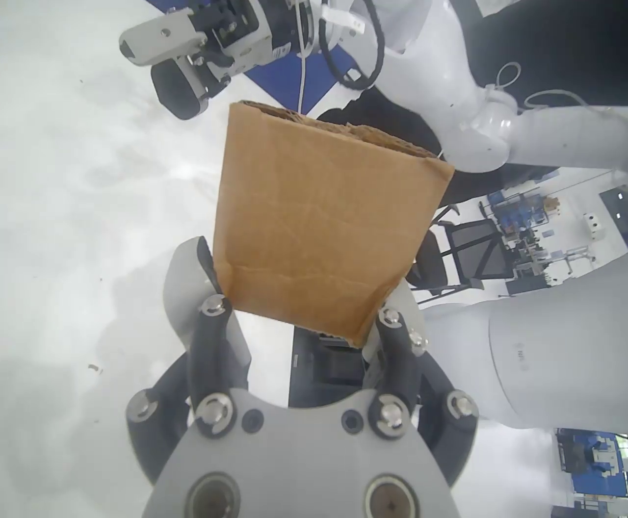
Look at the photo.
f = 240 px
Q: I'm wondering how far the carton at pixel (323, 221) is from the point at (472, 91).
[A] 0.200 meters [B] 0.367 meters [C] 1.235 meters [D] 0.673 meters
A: B
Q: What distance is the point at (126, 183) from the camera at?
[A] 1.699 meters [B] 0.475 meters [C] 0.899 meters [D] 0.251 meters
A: D
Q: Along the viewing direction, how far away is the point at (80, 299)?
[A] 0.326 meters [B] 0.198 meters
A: B
